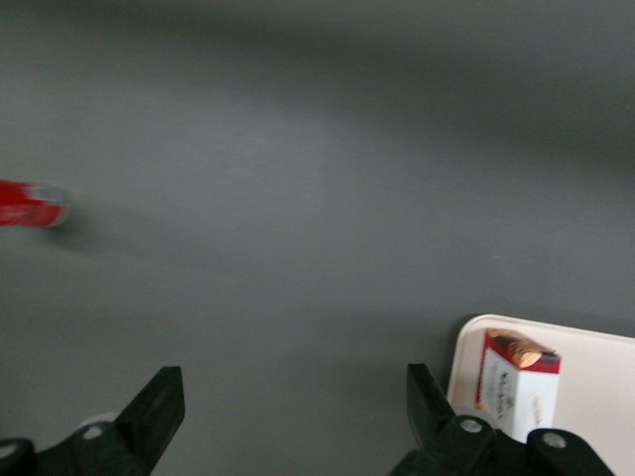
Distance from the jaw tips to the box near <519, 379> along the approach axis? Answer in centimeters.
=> 18 cm
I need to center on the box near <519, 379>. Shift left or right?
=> right
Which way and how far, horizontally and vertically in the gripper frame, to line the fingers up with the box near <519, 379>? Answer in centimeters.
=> right by 20 cm and down by 11 cm
